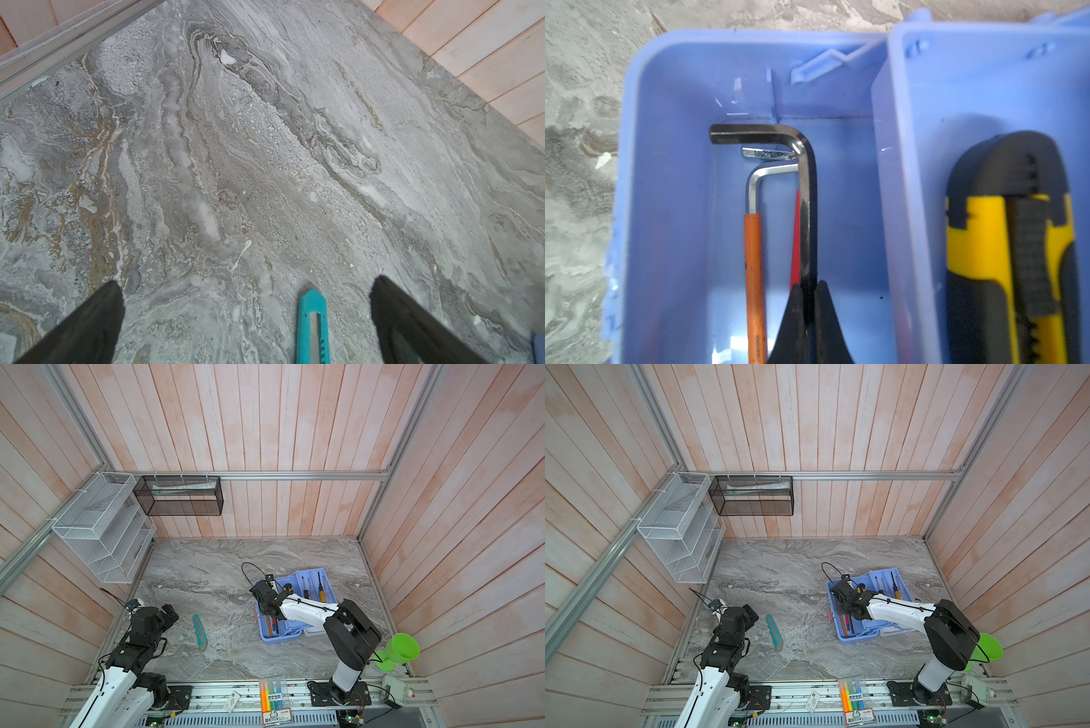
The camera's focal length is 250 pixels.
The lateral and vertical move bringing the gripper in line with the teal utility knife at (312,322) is 5.8 centimetres right and 13.2 centimetres down.
